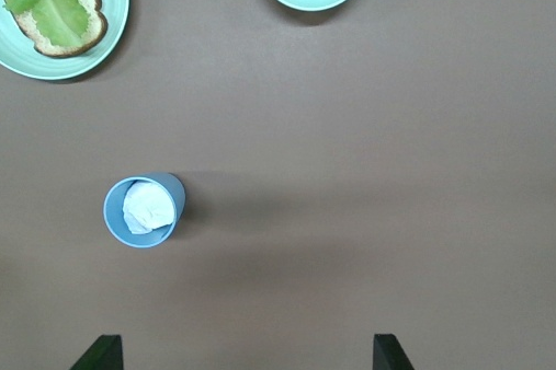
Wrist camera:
* **fingertip-to-grey-blue cup at (113, 214) lateral offset:** 17.2 cm left
* **the grey-blue cup at (113, 214) distance along gripper axis:** 31.0 cm
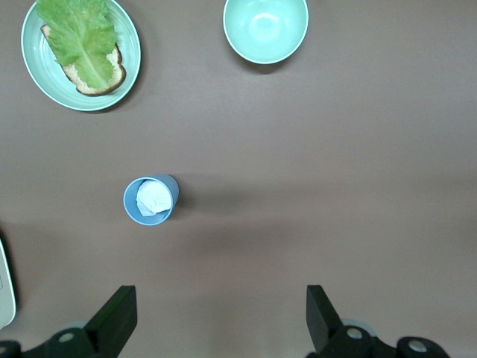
* **fingertip-to-grey-blue cup at (169, 183) lateral offset:** 11.2 cm left
* **the grey-blue cup at (169, 183) distance along gripper axis:** 33.2 cm
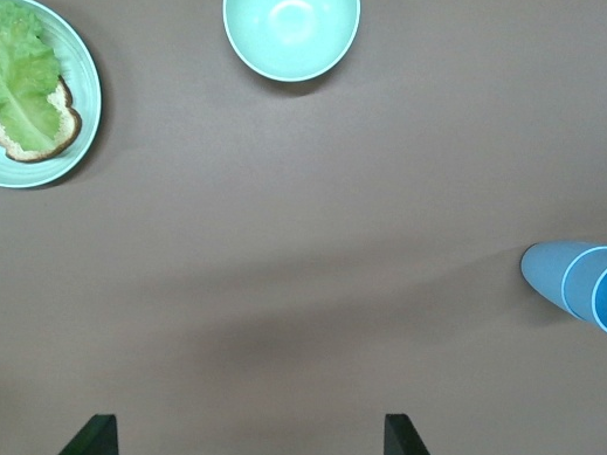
* **fingertip-to-grey-blue cup at (598, 282) lateral offset:** 29.4 cm right
* **the grey-blue cup at (598, 282) distance along gripper axis:** 24.1 cm
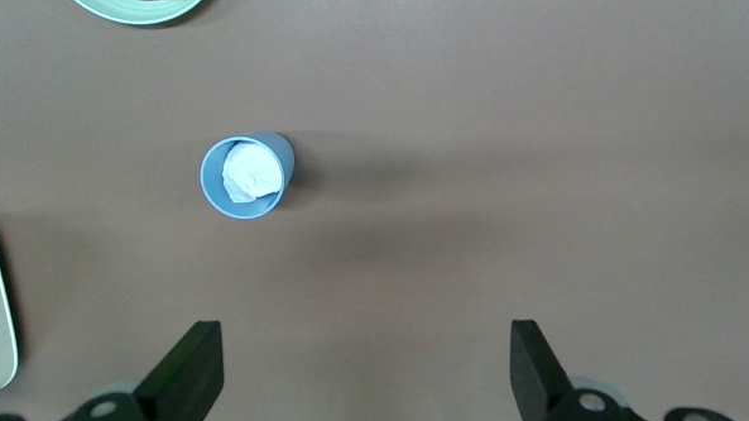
* **fingertip-to-grey-blue cup at (211, 175) lateral offset:** 17.2 cm left
* **the grey-blue cup at (211, 175) distance along gripper axis:** 31.0 cm
